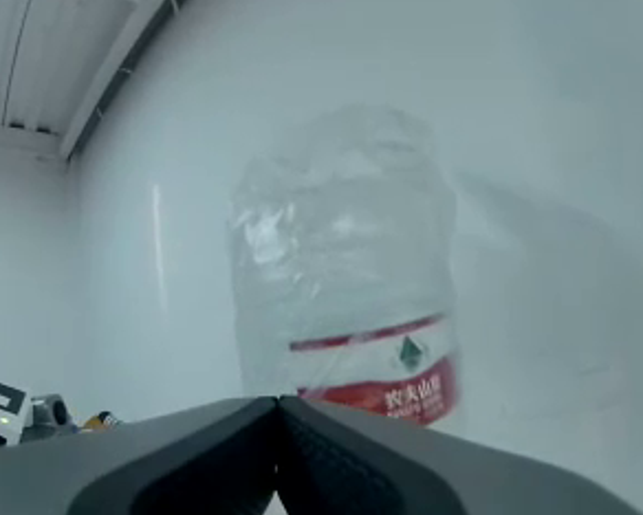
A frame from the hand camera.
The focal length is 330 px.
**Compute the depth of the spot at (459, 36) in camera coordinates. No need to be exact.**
566 millimeters

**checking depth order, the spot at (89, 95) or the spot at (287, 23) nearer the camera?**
the spot at (287, 23)

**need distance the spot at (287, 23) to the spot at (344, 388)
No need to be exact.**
999 millimeters

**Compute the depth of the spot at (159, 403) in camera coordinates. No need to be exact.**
1278 millimeters

